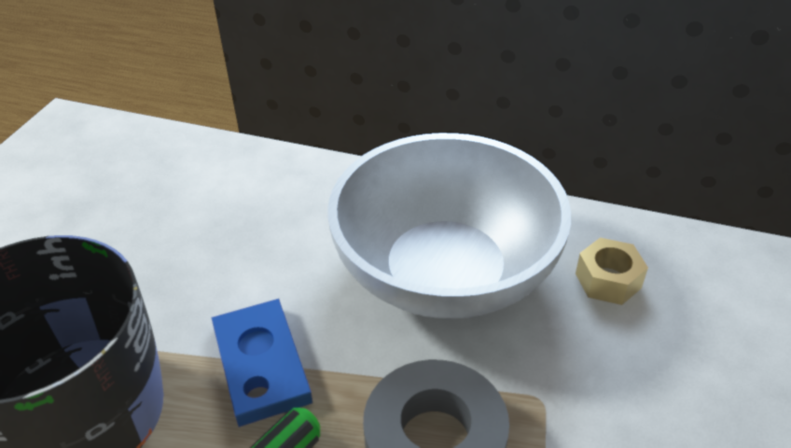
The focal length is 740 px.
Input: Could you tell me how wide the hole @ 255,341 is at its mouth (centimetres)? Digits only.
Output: 2
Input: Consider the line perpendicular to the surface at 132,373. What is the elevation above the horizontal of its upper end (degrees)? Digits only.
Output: 3
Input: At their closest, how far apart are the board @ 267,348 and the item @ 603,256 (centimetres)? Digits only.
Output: 16
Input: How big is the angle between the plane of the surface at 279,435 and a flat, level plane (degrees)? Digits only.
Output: 8
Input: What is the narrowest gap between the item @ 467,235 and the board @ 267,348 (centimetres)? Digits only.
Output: 4
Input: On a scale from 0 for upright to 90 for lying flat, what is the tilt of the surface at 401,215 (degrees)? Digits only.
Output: 52
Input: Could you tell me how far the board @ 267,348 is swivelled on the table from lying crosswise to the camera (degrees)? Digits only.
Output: 69
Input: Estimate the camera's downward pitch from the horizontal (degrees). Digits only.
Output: 43
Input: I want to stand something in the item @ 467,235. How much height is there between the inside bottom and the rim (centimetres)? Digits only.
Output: 4
